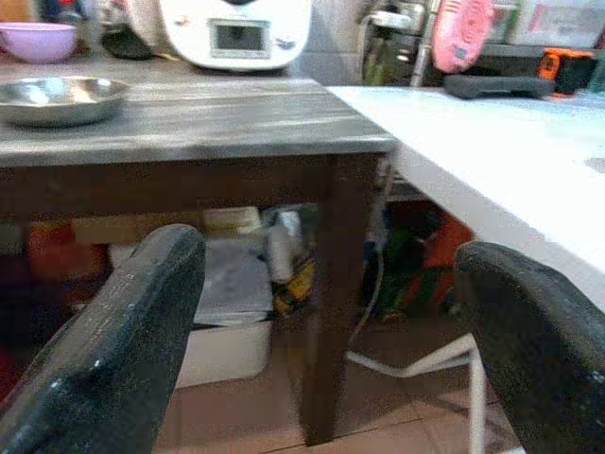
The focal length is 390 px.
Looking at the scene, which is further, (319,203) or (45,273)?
(45,273)

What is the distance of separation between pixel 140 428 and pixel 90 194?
0.424 m

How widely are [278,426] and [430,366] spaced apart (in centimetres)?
37.2

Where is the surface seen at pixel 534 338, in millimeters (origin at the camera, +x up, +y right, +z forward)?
(-20, 42, 70)

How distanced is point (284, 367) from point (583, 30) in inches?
41.39

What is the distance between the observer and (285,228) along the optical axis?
1.035 metres

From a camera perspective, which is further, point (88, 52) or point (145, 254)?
point (88, 52)

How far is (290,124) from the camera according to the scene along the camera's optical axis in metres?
0.477

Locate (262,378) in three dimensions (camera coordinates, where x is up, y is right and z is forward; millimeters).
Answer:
(-390, -113, 975)

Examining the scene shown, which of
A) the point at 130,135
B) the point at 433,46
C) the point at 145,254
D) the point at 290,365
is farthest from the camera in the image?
the point at 290,365

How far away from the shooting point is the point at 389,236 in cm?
99.0

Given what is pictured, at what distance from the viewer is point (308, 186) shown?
1.615ft

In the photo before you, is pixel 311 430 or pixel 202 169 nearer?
pixel 202 169

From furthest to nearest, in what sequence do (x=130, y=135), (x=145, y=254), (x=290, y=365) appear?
(x=290, y=365) > (x=130, y=135) > (x=145, y=254)

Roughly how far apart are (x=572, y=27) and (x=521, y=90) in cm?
24.4

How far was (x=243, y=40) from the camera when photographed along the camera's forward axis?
0.727 meters

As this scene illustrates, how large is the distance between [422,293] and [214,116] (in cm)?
80.4

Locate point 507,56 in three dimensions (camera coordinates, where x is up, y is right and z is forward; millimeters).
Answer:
(368, 434, 823)

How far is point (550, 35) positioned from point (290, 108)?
0.654m

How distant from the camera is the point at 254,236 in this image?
3.365ft

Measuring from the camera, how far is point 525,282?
0.075 metres

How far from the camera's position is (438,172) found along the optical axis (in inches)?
15.58

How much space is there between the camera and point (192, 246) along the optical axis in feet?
0.302
